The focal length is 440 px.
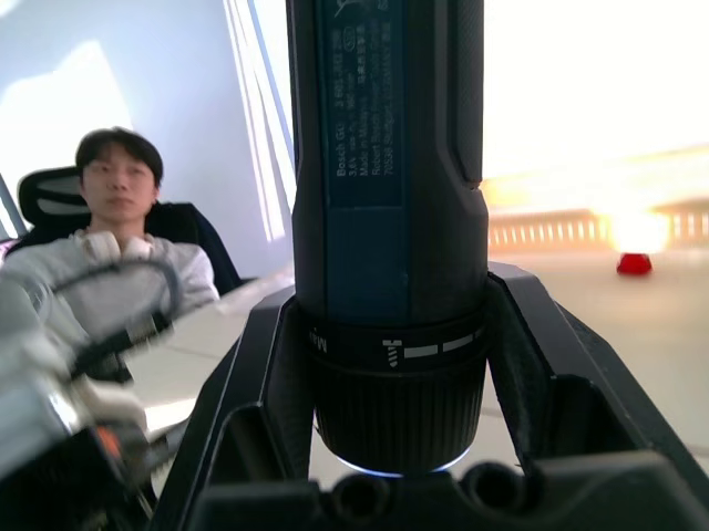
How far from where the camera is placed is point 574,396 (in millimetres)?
61

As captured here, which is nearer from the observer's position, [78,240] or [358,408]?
[358,408]

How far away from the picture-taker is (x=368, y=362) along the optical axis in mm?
76

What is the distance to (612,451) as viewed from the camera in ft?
0.191

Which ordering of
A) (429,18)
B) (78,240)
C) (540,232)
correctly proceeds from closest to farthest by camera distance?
(429,18) → (540,232) → (78,240)

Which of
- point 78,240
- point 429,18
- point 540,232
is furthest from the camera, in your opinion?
point 78,240

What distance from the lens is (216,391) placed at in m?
0.065

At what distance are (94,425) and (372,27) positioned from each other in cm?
12.4

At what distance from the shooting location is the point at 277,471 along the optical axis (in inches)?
2.56

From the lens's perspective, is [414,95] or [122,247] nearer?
[414,95]

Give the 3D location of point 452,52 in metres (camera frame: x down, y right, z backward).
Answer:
(-0.032, 0.015, -0.066)

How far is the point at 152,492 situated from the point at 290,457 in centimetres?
12.9

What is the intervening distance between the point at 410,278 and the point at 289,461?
0.113ft

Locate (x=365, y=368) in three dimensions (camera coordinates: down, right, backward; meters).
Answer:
(0.019, 0.002, -0.077)

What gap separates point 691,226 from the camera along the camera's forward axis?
416 millimetres

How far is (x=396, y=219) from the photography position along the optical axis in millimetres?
70

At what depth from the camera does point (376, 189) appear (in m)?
0.069

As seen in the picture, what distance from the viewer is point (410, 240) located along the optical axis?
0.071 m

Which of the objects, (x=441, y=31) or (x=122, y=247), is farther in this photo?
(x=122, y=247)

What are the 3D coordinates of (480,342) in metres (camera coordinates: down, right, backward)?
(0.015, 0.024, -0.081)

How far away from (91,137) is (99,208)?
0.148 meters

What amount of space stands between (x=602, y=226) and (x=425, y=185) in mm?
449
